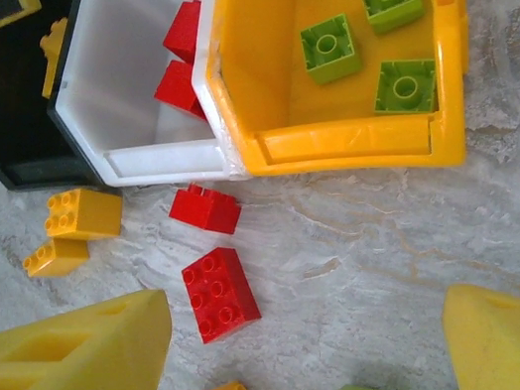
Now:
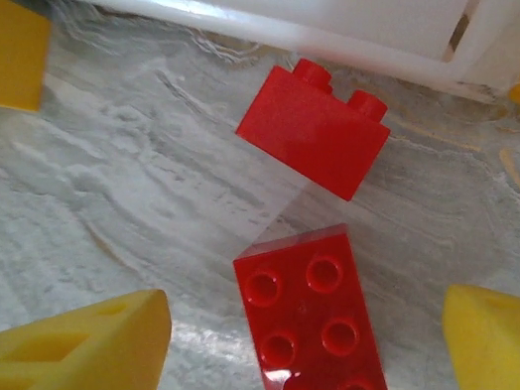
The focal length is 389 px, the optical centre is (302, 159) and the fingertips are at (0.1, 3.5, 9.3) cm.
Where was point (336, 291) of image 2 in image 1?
[213, 270]
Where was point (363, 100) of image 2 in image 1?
[209, 193]
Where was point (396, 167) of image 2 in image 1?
[250, 217]
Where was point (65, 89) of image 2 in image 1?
[128, 223]
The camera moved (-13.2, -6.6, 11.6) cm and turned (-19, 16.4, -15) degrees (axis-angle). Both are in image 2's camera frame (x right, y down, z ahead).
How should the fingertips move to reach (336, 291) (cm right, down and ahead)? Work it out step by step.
Same point in image 1: (213, 270)
Lens distortion: small
Corrected for the turn = (213, 270) rotated by (19, -16.4, 15) degrees = (77, 99)
Parallax in x = 77 - 336 = -259 px
Pixels from centre = 77 - 302 = -225 px
Depth = (focal length * move right - pixels from centre * move ahead) / parallax = (389 * (-13.2) - (-225) * 11.6) / (-259) = (-5134.8 - (-2610)) / (-259) = -2524.8 / (-259) = 9.7 cm
Right of the camera = (x - centre x) * depth / focal length = (336 - 302) * 9.7 / 389 = 0.8 cm
Down from the camera = (y - centre y) * depth / focal length = (291 - 159) * 9.7 / 389 = 3.3 cm
Offset = (right, down, depth) - fingertips = (0.8, 3.3, 9.7) - (0.1, 3.5, 9.3) = (0.7, -0.2, 0.4) cm
Between the fingers? yes
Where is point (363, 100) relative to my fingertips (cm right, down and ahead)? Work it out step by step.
Same point in image 1: (209, 193)
Lens distortion: small
Corrected for the turn = (209, 193) rotated by (19, -16.4, 15) degrees = (84, 12)
Parallax in x = 84 - 363 = -279 px
Pixels from centre = 84 - 302 = -218 px
Depth = (focal length * move right - pixels from centre * move ahead) / parallax = (389 * (-13.2) - (-218) * 11.6) / (-279) = (-5134.8 - (-2528.8)) / (-279) = -2606 / (-279) = 9.3 cm
Right of the camera = (x - centre x) * depth / focal length = (363 - 302) * 9.3 / 389 = 1.5 cm
Down from the camera = (y - centre y) * depth / focal length = (100 - 159) * 9.3 / 389 = -1.4 cm
Offset = (right, down, depth) - fingertips = (1.5, -1.4, 9.3) - (0.1, 3.5, 9.3) = (1.4, -4.9, 0.0) cm
Between the fingers? no
